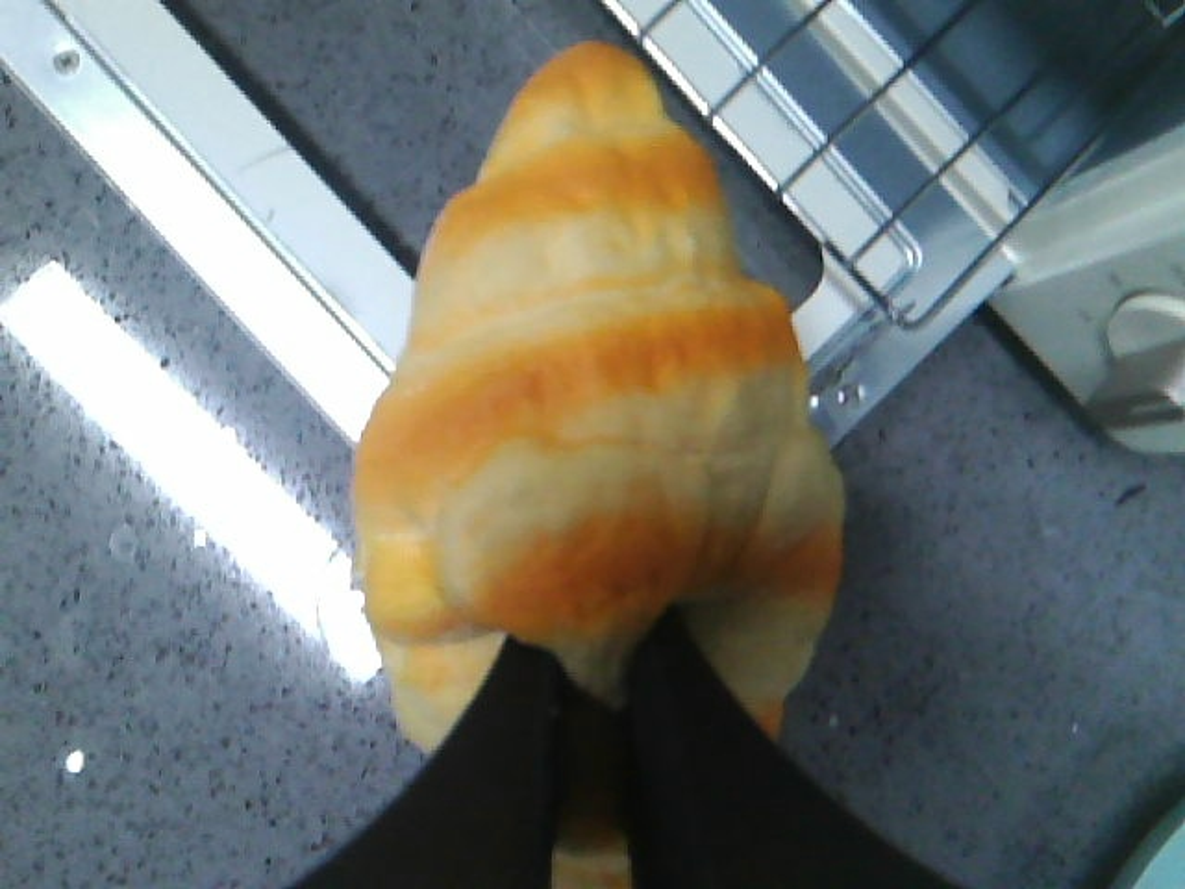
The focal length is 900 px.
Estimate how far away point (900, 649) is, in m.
0.286
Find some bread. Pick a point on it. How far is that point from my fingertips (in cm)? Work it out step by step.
Where the fingertips would meet: at (604, 671), depth ≈ 11.7 cm
Bread: at (595, 454), depth ≈ 10.0 cm
Ahead = object depth - fingertip depth = 10.0 - 11.7 = -1.7 cm
Right of the fingertips ≈ -0.1 cm
Down from the fingertips ≈ -2.9 cm
Straight-line distance = √(ahead² + right² + down²) = √((-1.7)² + (-0.1)² + (-2.9)²) = 3.4 cm
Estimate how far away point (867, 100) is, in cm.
24.8
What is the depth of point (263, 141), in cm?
23.2
